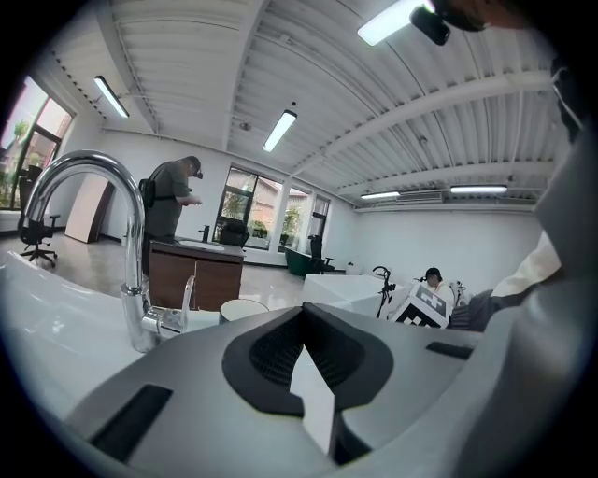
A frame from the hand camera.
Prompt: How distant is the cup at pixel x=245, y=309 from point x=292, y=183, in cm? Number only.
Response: 390.4

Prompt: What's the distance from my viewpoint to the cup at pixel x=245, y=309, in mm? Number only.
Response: 192

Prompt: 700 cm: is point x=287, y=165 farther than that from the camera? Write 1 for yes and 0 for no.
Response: 0

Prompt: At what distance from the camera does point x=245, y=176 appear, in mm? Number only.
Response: 3199

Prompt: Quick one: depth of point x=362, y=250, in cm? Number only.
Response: 454.7

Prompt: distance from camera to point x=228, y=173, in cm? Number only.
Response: 291.6

